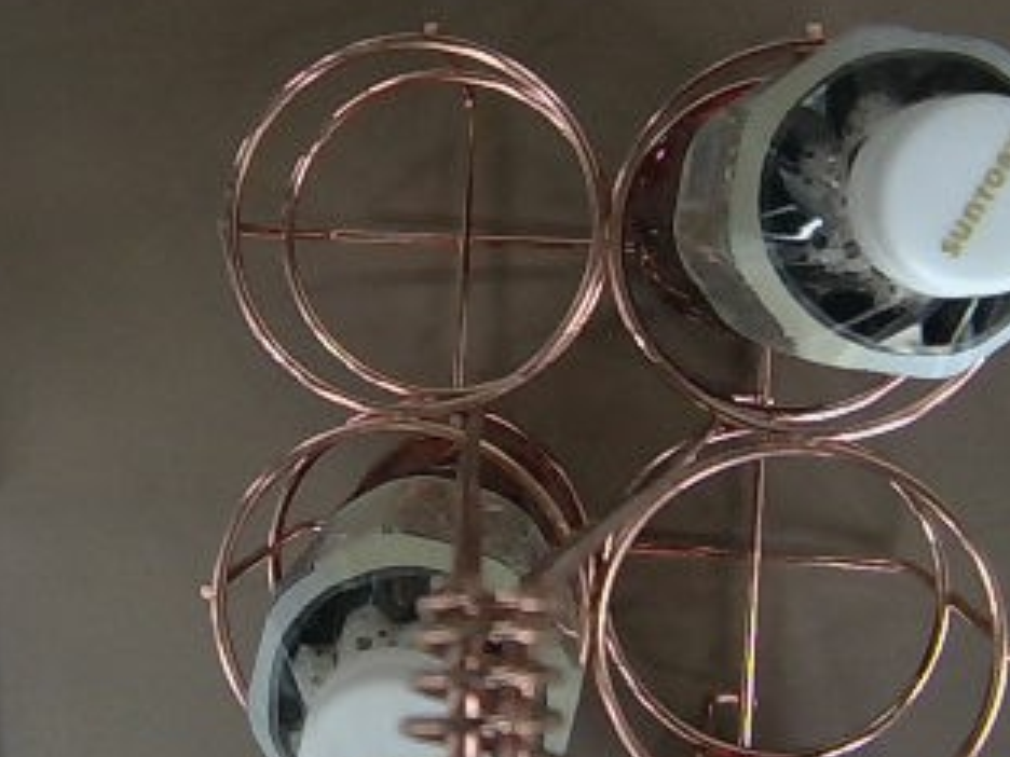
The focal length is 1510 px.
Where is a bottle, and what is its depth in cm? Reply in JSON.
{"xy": [882, 202], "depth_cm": 26.5}
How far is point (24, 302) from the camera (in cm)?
49.4
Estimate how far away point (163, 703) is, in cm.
48.8
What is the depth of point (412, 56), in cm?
45.8
